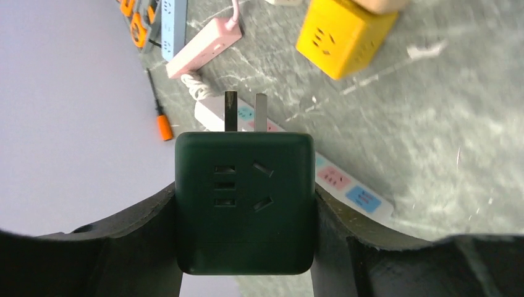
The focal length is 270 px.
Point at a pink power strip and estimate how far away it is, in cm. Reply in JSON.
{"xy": [213, 39], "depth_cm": 37.4}
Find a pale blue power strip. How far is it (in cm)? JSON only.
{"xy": [173, 32], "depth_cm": 48.8}
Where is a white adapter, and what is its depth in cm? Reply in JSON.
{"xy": [346, 189], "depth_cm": 31.4}
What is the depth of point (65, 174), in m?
0.537
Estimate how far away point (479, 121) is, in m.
0.230
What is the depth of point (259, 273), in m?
0.107
